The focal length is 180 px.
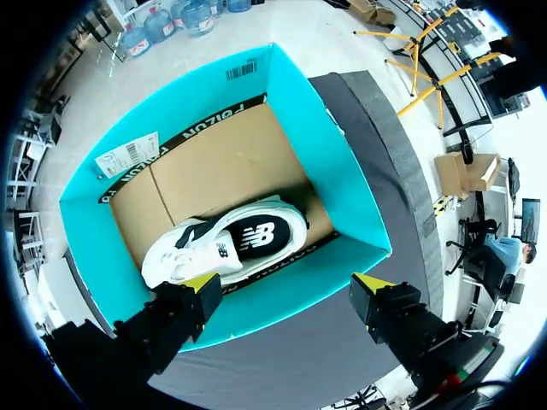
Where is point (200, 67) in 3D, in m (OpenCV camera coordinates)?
(-0.093, -0.155, 0.130)

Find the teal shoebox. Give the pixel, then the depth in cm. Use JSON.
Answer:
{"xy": [342, 196], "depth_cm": 22.1}

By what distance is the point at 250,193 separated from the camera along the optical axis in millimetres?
294

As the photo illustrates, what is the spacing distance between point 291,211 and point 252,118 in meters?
0.201

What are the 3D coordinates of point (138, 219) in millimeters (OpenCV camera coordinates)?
(-285, 19, 260)

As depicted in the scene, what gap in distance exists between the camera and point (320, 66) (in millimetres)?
1086

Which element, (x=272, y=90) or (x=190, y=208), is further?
(x=190, y=208)

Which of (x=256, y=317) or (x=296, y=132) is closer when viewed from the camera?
(x=256, y=317)

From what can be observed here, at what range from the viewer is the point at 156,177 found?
0.871ft

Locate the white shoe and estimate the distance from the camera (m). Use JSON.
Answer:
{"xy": [226, 243], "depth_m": 0.213}

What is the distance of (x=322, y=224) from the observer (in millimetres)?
309

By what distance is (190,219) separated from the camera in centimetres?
27.5

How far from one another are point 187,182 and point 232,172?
0.084m

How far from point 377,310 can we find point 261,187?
25.8cm

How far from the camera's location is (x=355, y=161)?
15.8cm

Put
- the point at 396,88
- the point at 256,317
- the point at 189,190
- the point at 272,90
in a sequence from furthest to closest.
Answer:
1. the point at 396,88
2. the point at 189,190
3. the point at 272,90
4. the point at 256,317

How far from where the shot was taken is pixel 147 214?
0.264 m

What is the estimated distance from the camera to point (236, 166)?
288 millimetres

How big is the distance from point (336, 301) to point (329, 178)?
0.259 meters
